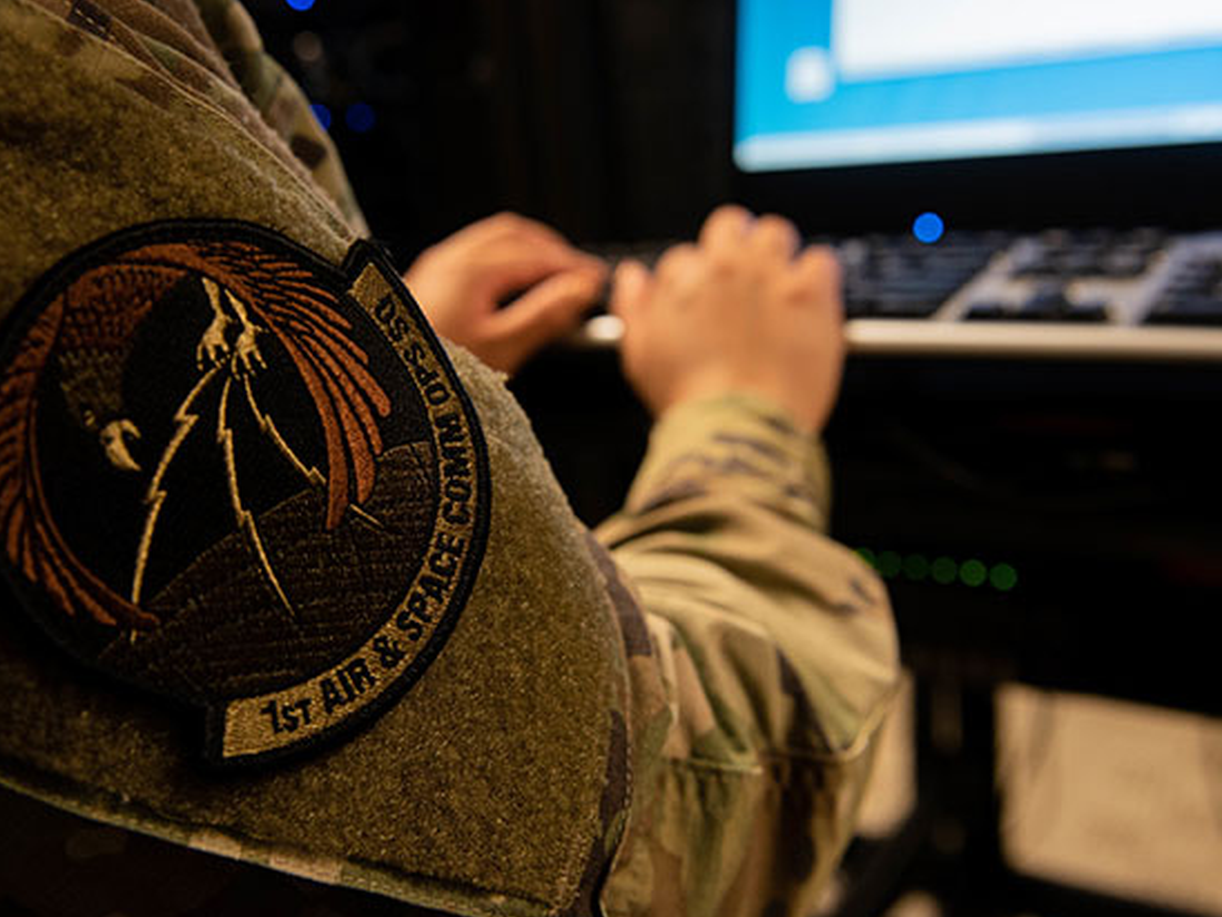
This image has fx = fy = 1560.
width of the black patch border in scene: 9.6 cm
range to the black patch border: 28.7 cm
